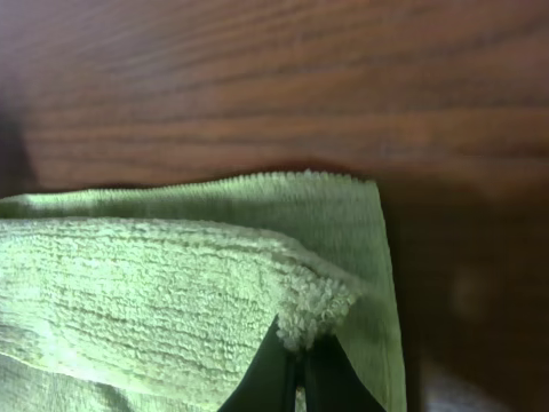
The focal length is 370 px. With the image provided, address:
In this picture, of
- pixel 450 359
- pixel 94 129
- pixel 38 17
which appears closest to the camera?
pixel 450 359

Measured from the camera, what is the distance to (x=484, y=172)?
108mm

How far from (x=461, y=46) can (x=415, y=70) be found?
0.050 feet

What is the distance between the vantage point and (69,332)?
180 mm

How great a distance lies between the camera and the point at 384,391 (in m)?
0.11

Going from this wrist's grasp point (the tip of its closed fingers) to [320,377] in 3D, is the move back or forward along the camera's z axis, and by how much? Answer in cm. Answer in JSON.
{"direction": "back", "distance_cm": 3.4}

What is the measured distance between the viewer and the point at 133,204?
188 millimetres

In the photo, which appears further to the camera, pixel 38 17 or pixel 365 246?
pixel 38 17

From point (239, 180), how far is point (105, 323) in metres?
0.09

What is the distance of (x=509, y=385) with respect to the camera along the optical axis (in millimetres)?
97

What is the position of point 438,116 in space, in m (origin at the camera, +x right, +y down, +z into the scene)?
(0.053, -0.029, 0.117)

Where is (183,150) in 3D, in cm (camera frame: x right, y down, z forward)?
(-4.2, -2.6, 17.7)

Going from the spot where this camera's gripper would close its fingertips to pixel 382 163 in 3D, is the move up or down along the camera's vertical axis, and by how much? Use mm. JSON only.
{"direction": "up", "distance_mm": 49}

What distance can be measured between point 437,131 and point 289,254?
63 mm

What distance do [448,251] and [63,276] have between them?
0.17 m

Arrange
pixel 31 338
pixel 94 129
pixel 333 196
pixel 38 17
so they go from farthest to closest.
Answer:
1. pixel 38 17
2. pixel 94 129
3. pixel 31 338
4. pixel 333 196

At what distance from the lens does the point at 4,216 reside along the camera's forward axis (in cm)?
24.3

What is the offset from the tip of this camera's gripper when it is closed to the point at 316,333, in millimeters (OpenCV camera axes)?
(4, -8, -17)

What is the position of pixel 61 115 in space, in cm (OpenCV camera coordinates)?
(-13.5, -5.8, 24.1)

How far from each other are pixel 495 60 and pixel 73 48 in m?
0.24

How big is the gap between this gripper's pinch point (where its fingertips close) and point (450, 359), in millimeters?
49

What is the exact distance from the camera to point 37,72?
266 millimetres

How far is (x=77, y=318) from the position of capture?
0.583 feet

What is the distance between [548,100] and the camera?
0.331 ft

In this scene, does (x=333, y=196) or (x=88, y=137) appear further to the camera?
(x=88, y=137)

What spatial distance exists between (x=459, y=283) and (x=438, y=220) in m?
0.02

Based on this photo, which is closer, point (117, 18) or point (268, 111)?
point (268, 111)
